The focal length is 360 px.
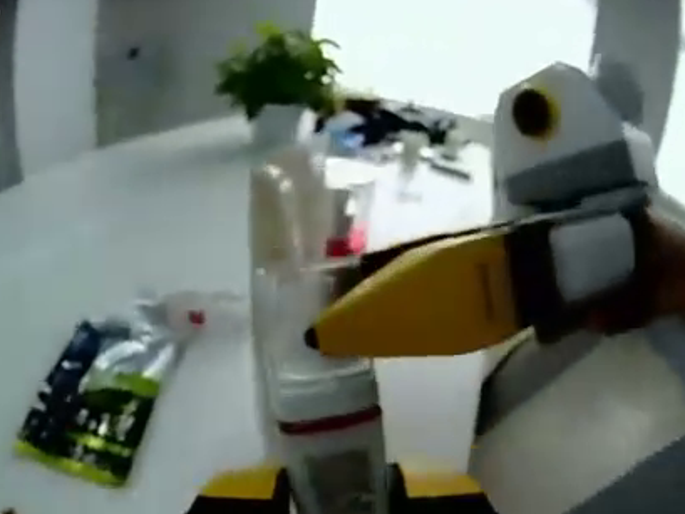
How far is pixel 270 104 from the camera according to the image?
865 mm

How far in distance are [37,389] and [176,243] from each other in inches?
10.29

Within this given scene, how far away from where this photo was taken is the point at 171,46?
2175mm

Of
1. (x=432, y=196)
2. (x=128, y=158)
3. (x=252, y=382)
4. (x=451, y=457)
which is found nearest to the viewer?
(x=451, y=457)

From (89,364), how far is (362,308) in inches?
10.91

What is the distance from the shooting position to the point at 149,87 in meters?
2.350

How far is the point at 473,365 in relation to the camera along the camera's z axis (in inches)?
11.68

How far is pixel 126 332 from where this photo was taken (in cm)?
27.5

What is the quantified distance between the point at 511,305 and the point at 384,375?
215 mm

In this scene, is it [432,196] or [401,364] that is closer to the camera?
[401,364]

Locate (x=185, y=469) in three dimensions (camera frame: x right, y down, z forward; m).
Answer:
(-0.100, 0.131, 0.179)

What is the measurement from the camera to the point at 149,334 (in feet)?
0.919

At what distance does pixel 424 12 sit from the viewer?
5.859 ft

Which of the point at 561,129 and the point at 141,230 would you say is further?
the point at 141,230

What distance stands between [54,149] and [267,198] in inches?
111.07

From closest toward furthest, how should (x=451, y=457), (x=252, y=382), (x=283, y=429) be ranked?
(x=283, y=429) < (x=451, y=457) < (x=252, y=382)

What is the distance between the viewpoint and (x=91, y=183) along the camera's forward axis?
2.116 feet

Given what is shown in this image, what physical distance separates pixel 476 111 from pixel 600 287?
2.261 m

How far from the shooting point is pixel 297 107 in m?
0.895

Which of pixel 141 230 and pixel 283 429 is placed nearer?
pixel 283 429

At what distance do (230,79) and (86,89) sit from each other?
2.102 meters

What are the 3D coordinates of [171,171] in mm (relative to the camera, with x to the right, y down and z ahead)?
(-373, -201, 713)

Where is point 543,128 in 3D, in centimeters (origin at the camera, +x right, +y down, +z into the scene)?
(8.9, -6.0, 13.3)
